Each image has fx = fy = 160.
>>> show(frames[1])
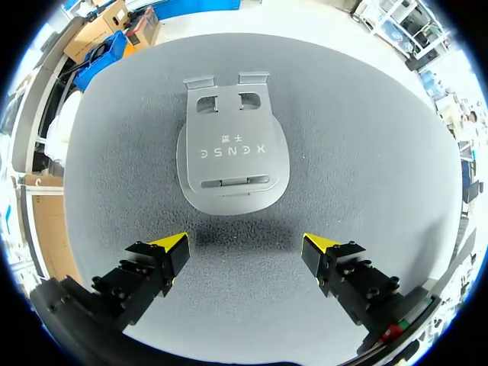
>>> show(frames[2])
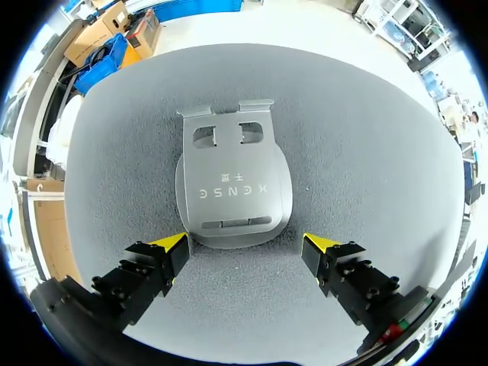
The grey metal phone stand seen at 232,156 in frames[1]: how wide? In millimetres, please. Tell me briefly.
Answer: roughly 84mm
